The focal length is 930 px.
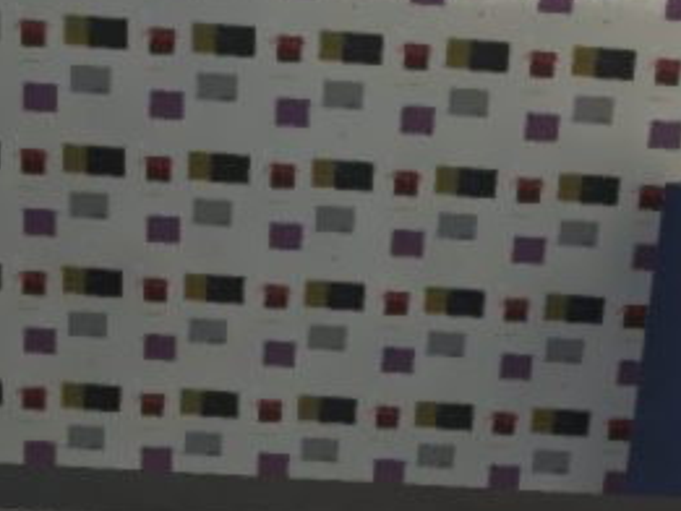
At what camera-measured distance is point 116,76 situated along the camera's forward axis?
3.671ft

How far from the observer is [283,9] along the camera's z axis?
1113mm

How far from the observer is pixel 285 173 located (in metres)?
1.149

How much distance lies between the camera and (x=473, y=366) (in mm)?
1204

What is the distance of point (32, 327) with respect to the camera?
1171 mm

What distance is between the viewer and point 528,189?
116.5cm
